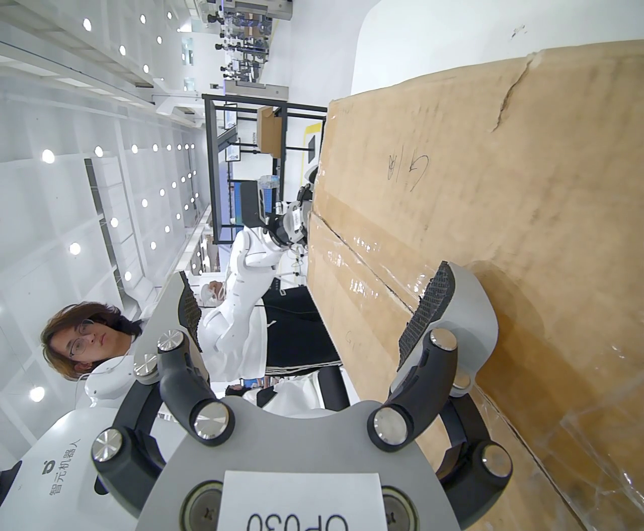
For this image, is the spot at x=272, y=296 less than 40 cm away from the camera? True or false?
false
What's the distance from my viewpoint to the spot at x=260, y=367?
82.5 cm
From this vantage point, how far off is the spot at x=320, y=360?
84.6 cm
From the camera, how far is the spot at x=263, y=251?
47.7 cm
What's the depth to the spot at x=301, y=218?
39.0 cm
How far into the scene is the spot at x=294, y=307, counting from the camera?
87.8 cm
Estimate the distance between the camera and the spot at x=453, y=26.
27.1 cm
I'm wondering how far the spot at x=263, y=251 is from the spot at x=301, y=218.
12.8 cm
